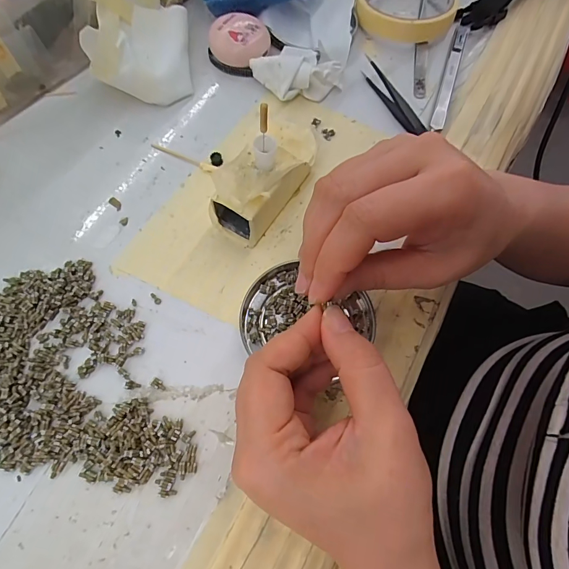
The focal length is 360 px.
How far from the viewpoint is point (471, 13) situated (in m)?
0.340

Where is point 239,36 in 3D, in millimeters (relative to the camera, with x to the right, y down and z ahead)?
(-35, -193, 300)

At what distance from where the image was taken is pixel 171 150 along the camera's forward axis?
11.04 inches

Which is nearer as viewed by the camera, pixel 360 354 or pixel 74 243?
pixel 360 354

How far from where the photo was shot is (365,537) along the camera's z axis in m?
0.130

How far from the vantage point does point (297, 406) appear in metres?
0.181

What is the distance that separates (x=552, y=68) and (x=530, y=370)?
26.9 cm

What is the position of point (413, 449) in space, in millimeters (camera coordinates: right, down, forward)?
(49, 63, 134)

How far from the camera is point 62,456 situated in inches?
7.39

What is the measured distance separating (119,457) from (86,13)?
0.308 metres

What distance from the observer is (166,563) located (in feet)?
0.565

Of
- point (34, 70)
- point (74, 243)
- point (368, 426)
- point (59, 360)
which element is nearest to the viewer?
point (368, 426)

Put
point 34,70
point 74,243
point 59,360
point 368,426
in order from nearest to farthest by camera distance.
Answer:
point 368,426, point 59,360, point 74,243, point 34,70

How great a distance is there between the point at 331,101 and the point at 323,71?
0.021 meters

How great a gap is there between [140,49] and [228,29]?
0.070 m

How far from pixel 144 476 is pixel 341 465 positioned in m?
0.112

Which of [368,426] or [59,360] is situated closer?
[368,426]

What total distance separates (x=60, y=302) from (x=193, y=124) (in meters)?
0.163

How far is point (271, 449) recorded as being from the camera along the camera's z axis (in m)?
0.132

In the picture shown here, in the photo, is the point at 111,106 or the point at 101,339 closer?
the point at 101,339

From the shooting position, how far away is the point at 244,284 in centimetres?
23.6

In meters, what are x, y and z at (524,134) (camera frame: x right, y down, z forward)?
(0.198, -0.122, 0.306)

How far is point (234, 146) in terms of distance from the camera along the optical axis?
0.284 meters
